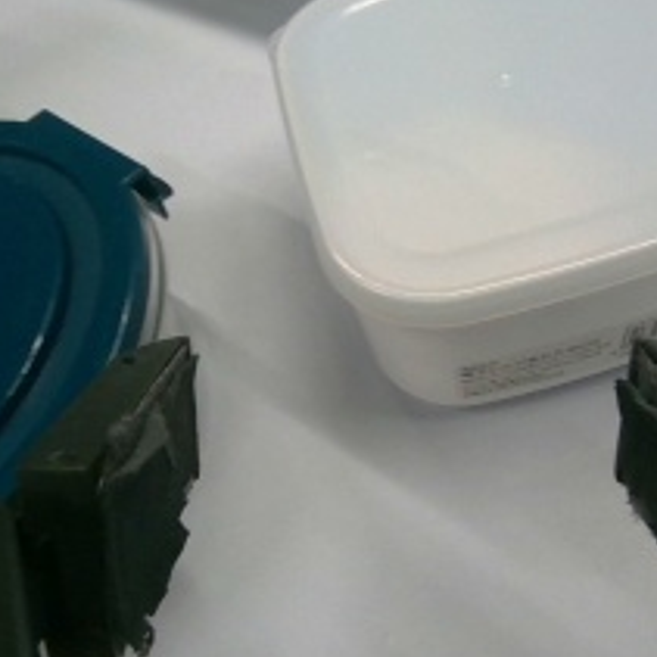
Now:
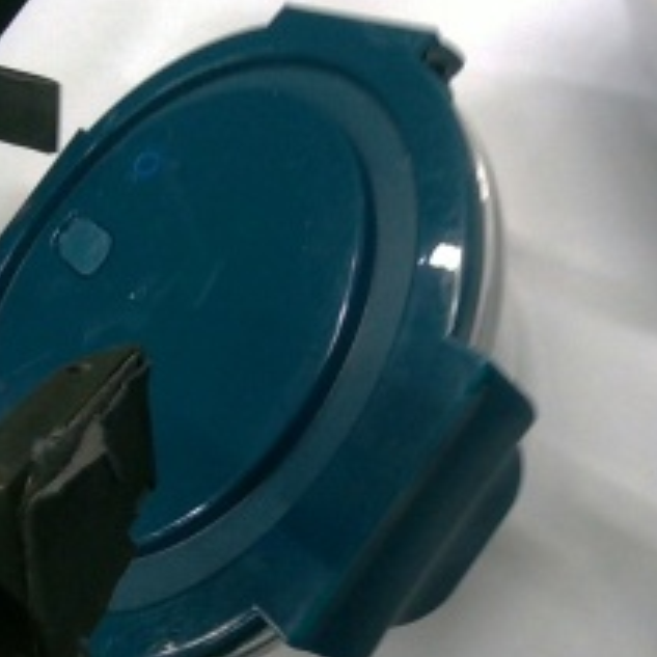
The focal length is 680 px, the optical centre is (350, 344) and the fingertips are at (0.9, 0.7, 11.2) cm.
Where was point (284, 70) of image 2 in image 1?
[26, 164]
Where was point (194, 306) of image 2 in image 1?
out of view
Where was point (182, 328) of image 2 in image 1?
out of view
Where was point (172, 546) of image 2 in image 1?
out of view
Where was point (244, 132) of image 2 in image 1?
out of view
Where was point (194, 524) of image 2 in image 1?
out of view
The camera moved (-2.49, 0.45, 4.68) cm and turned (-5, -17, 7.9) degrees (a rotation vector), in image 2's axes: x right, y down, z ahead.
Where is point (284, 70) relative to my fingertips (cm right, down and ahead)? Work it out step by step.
In image 1: (26, 164)
Lens distortion: small
With the camera's turn undone = (26, 164) rotated by (5, 17, -7.9) degrees = (220, 149)
Parallax in y = 149 - 70 = 79 px
Pixels from centre = 149 - 344 = -195 px
Depth = (focal length · move down - pixels from centre · move ahead) / parallax = (680 · 0.45 - (-195) · 4.68) / 79 = (306 - (-912.6)) / 79 = 1218.6 / 79 = 15.4 cm
Right of the camera = (x - centre x) · depth / focal length = (284 - 350) · 15.4 / 680 = -1.5 cm
Down from the camera = (y - centre y) · depth / focal length = (70 - 344) · 15.4 / 680 = -6.2 cm
Offset = (right, down, depth) - fingertips = (-1.5, -6.2, 15.4) - (0.9, 0.7, 11.2) = (-2.4, -6.9, 4.2) cm
Would closing now pinch that exact spot? no
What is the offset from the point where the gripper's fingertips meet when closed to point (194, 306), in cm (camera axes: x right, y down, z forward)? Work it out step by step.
In image 1: out of view, so can't triangulate
Depth by eye ≈ 13.5 cm
Right of the camera = (x - centre x) · depth / focal length = (194 - 350) · 13.5 / 680 = -3.1 cm
Down from the camera = (y - centre y) · depth / focal length = (306 - 344) · 13.5 / 680 = -0.8 cm
Offset = (right, down, depth) - fingertips = (-3.1, -0.8, 13.5) - (0.9, 0.7, 11.2) = (-4.0, -1.5, 2.3) cm
Would closing now pinch that exact spot? no
